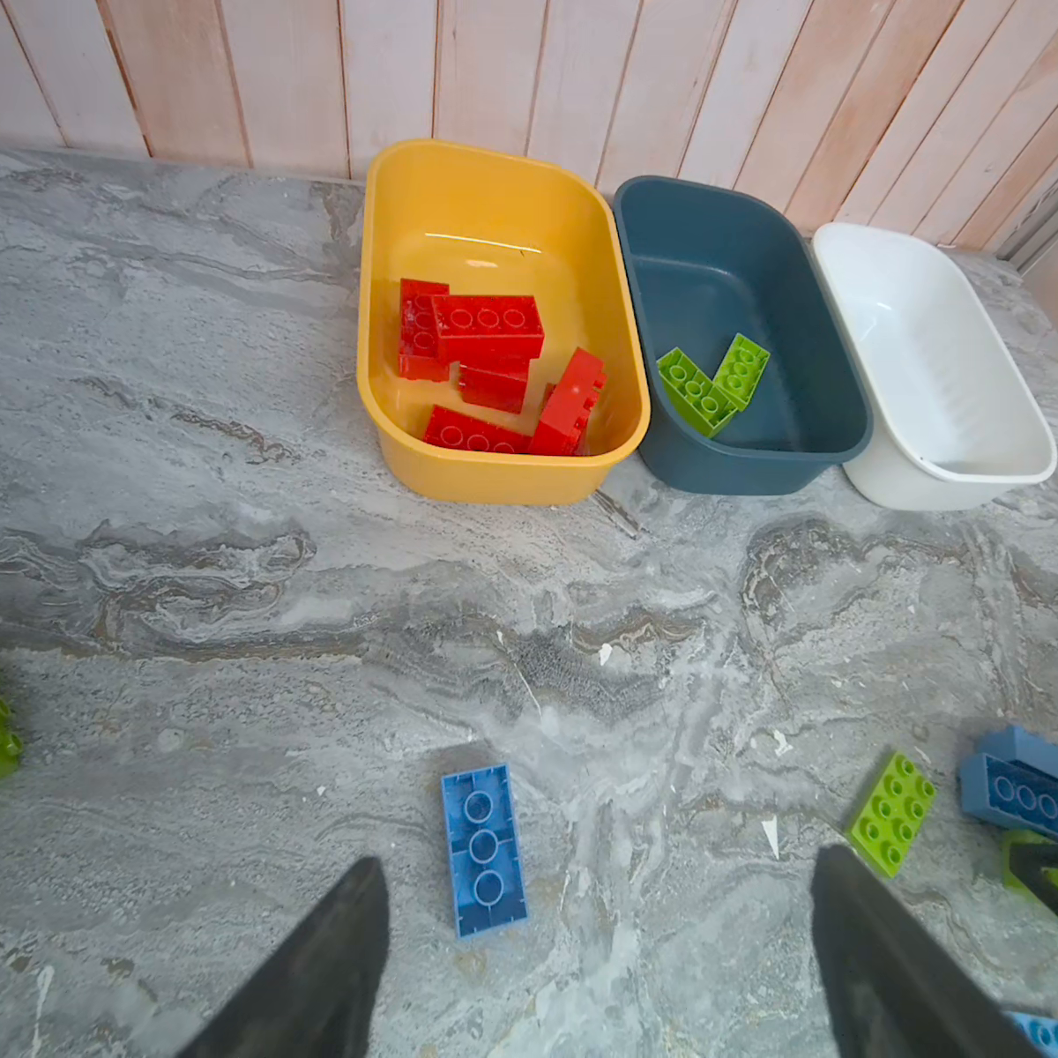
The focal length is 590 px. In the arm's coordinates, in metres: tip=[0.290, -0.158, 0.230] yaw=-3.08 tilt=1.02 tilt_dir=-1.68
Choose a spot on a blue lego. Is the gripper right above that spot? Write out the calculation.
Blue lego: pixel (486, 865)
Spot straight below the gripper: (479, 896)
Offset right in the picture ≈ 0.002 m
Offset up in the picture ≈ 0.012 m
Picture right, in the arm's axes = (cos(yaw), sin(yaw)) = (cos(-3.08), sin(-3.08)) = (-0.998, -0.062)
Picture up, in the arm's axes = (-sin(yaw), cos(yaw)) = (0.062, -0.998)
Move = offset right × picture right + offset up × picture up = 0.002 × (-0.998, -0.062) + 0.012 × (0.062, -0.998) = (-0.001, -0.012) m
Target = tip + move = (0.290, -0.158) + (-0.001, -0.012) = (0.289, -0.170) m
Distance to move = √((-0.001)² + (-0.012)²) = 0.012 m
Lined up (within 0.02 m)? 0.012 < 0.02, so yes
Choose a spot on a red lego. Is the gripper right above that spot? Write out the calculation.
Red lego: pixel (568, 409)
Spot straight below the gripper: (479, 896)
Offset right in the picture ≈ 0.022 m
Offset up in the picture ≈ 0.230 m
Picture right, in the arm's axes = (cos(yaw), sin(yaw)) = (cos(-3.08), sin(-3.08)) = (-0.998, -0.062)
Picture up, in the arm's axes = (-sin(yaw), cos(yaw)) = (0.062, -0.998)
Move = offset right × picture right + offset up × picture up = 0.022 × (-0.998, -0.062) + 0.230 × (0.062, -0.998) = (-0.008, -0.231) m
Target = tip + move = (0.290, -0.158) + (-0.008, -0.231) = (0.282, -0.389) m
Distance to move = √((-0.008)² + (-0.231)²) = 0.231 m
Lined up (within 0.02 m)? 0.231 ≥ 0.02, so no
